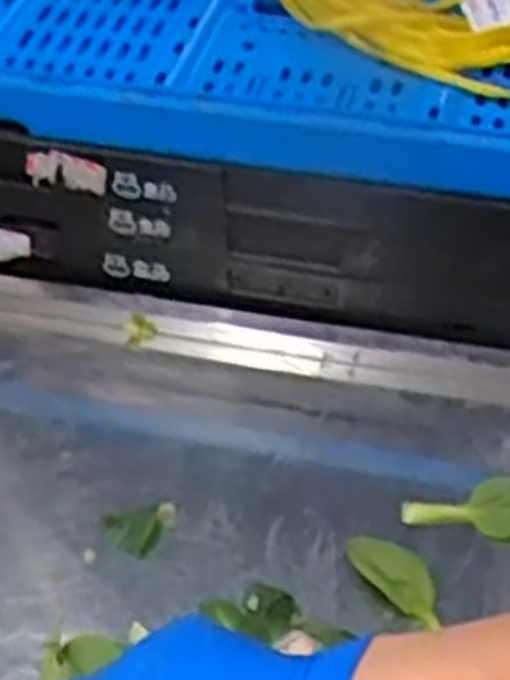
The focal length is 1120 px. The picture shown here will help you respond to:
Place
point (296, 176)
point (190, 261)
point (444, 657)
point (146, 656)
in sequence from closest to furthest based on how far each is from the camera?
point (444, 657) → point (146, 656) → point (296, 176) → point (190, 261)

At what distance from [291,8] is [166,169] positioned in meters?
0.149

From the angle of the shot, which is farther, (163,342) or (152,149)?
(163,342)

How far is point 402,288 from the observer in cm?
76.2

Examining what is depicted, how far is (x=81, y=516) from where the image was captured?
0.713m

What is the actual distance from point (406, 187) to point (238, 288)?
0.515ft

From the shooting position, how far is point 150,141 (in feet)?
2.423

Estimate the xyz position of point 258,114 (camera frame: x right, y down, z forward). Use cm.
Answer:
(0.2, -14.2, 70.7)

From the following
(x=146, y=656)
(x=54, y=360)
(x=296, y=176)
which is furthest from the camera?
(x=54, y=360)

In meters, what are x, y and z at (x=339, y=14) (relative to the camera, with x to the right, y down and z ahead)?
(0.057, -0.217, 0.752)

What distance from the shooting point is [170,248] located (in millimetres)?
792

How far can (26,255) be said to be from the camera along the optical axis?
83.4cm

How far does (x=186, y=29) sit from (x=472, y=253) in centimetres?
25.0

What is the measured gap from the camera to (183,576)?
2.245ft

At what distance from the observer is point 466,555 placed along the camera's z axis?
0.677 metres

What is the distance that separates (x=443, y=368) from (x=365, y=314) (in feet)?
0.219

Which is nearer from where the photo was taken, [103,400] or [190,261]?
[190,261]

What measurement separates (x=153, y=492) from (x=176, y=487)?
1.5 centimetres

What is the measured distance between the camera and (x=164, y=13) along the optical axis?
808mm

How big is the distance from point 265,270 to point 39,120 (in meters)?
0.182

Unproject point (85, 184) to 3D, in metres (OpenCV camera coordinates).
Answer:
(-0.115, -0.106, 0.770)

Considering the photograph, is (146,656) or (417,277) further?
(417,277)

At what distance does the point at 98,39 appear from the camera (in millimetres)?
788
